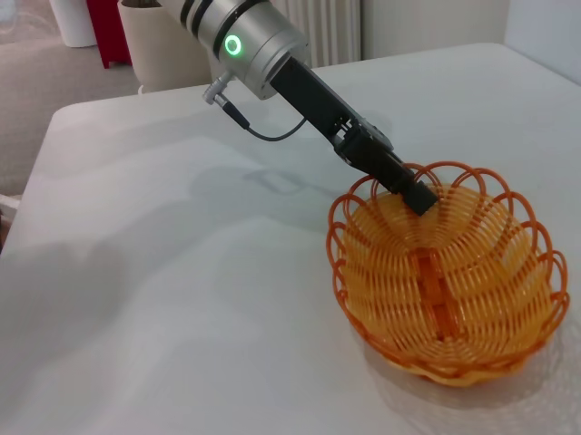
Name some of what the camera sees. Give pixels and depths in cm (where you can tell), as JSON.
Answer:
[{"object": "basket", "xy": [446, 281], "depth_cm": 33.6}, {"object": "beige bin", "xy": [159, 45]}]

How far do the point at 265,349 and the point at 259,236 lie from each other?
11.2cm

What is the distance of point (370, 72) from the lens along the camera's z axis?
2.224ft

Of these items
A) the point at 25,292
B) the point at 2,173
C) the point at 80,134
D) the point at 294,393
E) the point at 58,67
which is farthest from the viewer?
the point at 58,67

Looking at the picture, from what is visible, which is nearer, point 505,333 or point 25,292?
point 505,333

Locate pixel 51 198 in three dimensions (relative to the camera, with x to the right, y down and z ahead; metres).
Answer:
(-0.214, -0.017, 0.483)

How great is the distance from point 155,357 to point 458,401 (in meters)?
0.168

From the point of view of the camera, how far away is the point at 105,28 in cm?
216.3

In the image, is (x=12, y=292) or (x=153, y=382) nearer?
(x=153, y=382)

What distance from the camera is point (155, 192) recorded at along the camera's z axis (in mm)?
476

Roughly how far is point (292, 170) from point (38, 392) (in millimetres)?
268

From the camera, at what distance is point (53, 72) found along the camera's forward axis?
2225 millimetres

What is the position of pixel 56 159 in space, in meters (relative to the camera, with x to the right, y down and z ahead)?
(-0.236, -0.058, 0.547)

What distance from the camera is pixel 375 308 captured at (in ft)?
1.067

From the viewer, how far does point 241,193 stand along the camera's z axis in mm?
462

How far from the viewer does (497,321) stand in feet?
1.005

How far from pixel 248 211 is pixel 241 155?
10.0cm

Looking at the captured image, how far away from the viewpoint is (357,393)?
0.285 meters
